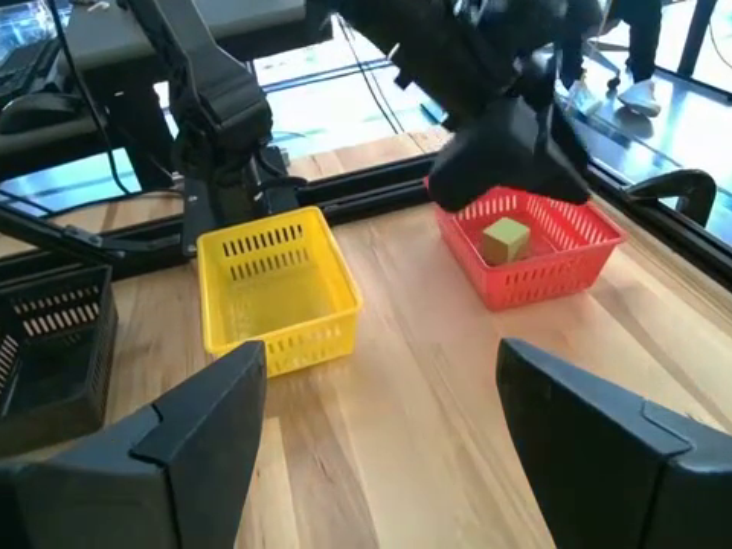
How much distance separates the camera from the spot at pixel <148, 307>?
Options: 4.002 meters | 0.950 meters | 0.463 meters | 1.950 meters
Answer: 0.463 meters
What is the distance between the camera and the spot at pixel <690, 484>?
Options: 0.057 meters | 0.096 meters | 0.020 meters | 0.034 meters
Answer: 0.057 meters
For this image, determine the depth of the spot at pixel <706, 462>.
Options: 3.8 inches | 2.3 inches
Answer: 2.3 inches
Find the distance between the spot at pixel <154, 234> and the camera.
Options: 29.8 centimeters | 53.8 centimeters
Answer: 53.8 centimeters
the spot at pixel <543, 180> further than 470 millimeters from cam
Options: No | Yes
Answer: No
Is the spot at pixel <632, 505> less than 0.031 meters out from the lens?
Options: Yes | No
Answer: No
